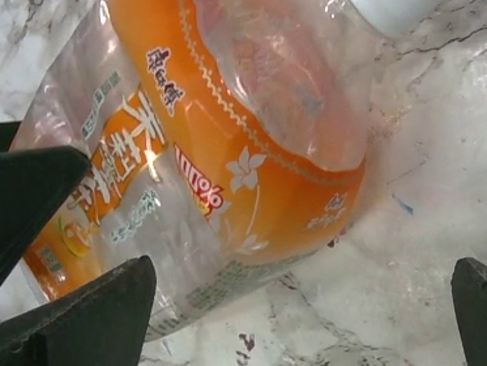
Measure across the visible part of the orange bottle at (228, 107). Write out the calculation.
Physical span ≈ 10.9 cm
Edge pixels: (70, 41), (363, 164)
Span in the image = √((363 − 70)² + (164 − 41)²) = 318 px
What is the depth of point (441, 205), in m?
0.175
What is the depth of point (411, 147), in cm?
17.8
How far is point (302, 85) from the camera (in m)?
0.151
